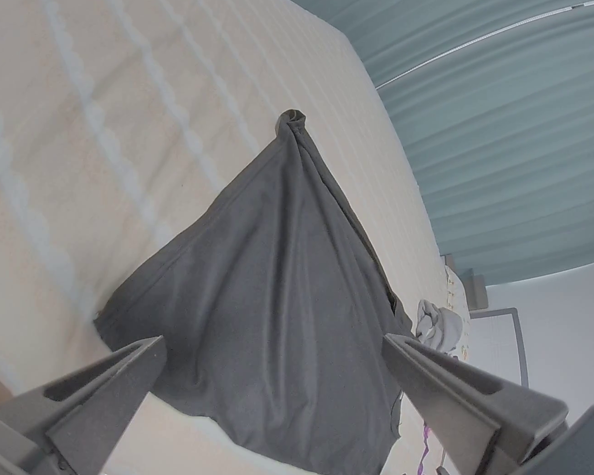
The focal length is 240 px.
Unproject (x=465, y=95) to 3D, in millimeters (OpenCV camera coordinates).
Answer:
(997, -797, 1075)

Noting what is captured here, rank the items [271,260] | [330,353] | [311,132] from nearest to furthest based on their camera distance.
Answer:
[271,260]
[330,353]
[311,132]

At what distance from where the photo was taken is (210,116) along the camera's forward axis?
0.220m

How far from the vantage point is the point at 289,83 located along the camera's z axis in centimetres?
36.5

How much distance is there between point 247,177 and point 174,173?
0.084 m

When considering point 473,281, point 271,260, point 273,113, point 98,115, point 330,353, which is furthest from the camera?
point 473,281

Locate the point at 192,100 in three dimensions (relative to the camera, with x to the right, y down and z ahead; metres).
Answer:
(-0.105, -0.140, 0.204)

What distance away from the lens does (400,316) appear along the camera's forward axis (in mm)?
492

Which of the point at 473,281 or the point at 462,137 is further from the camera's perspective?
the point at 473,281

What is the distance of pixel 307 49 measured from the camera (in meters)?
0.483

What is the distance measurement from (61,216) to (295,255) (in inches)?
8.66

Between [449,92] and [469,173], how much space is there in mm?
514

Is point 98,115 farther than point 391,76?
No

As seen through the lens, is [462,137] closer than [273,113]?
No

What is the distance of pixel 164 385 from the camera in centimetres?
14.1

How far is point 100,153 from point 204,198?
3.73 inches

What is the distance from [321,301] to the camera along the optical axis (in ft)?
0.926

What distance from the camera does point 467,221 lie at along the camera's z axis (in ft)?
4.806

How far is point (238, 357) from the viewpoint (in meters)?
0.187

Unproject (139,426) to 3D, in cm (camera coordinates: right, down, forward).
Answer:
(-10.6, 13.5, 11.6)

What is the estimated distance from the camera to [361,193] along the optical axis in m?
0.486

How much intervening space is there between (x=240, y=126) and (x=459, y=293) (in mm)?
1507

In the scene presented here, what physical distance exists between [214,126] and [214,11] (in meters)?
0.234
